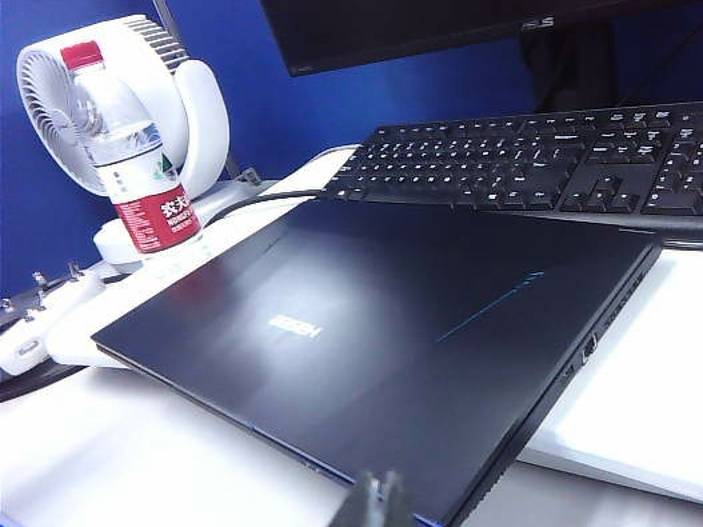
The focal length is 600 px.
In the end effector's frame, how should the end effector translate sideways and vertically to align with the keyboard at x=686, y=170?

right 18.8 cm, down 10.7 cm

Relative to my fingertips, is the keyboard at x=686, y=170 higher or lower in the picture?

higher

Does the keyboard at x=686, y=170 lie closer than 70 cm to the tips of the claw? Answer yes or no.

yes

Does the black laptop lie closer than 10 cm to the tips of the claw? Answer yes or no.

no

